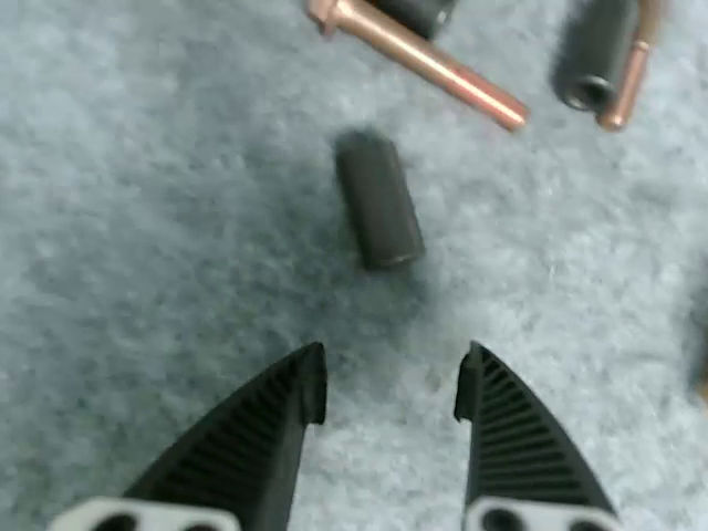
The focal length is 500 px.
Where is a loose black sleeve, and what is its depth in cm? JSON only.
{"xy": [378, 199], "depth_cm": 13.5}
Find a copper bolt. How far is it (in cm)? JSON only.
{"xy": [414, 50], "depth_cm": 14.6}
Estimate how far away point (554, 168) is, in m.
0.160
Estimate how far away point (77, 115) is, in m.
0.128
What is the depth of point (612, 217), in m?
0.163
